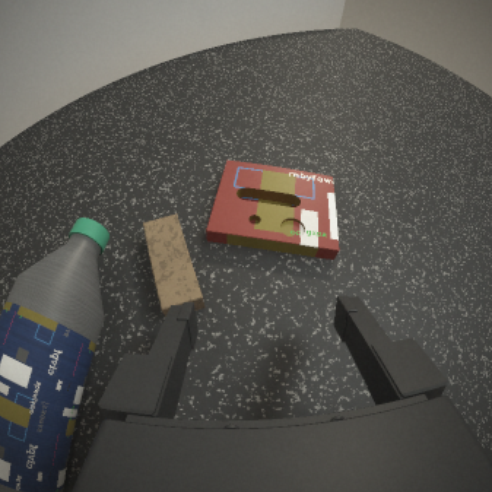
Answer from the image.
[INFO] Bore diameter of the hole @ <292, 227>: 2 centimeters
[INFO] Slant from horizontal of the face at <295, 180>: 0°
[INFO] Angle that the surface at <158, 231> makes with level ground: 0°
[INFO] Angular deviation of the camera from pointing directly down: 35°
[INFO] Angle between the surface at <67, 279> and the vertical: 45°
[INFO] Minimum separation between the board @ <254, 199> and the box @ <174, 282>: 2 centimeters
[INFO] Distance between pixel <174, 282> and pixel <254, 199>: 12 centimeters
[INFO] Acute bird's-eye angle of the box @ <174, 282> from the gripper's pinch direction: 71°
